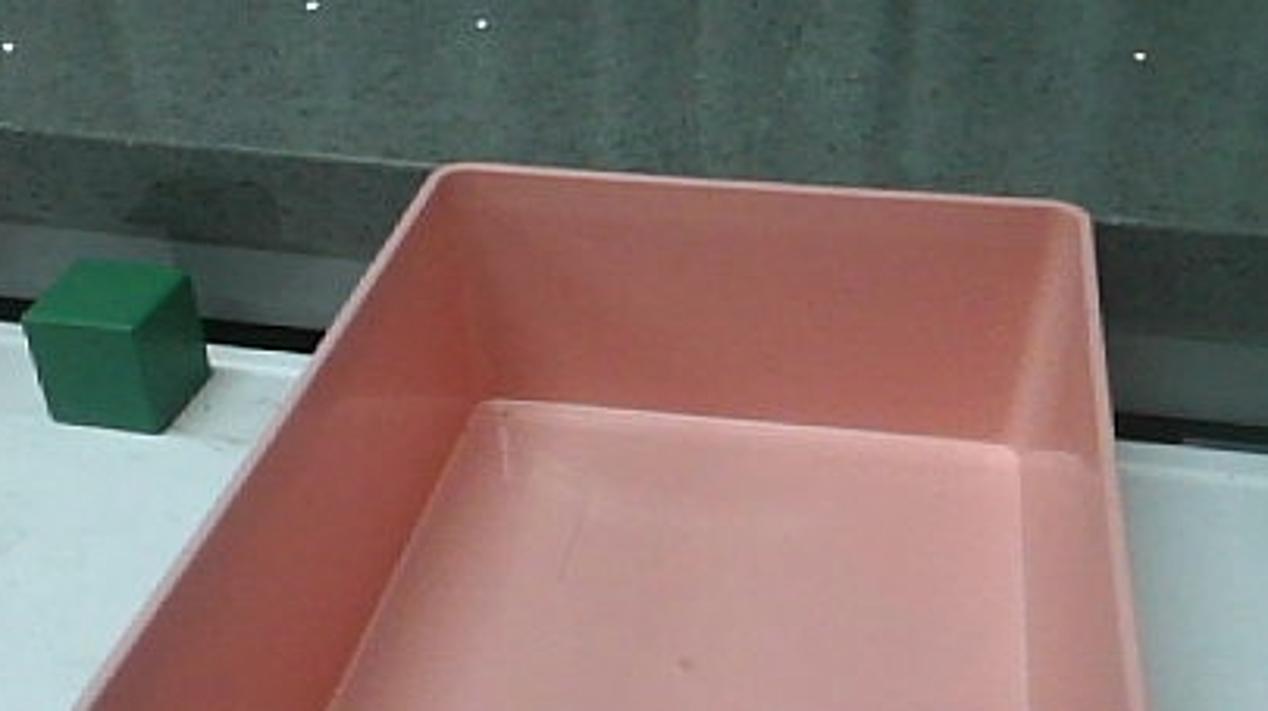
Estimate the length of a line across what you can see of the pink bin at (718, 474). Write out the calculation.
True size: about 23.5 cm
Edges: (190, 551), (1141, 690)
Size in the image = sqrt((1141 - 190)^2 + (690 - 551)^2) = 961 px
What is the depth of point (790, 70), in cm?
65.8
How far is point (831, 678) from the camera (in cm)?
49.6
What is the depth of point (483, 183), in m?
0.567
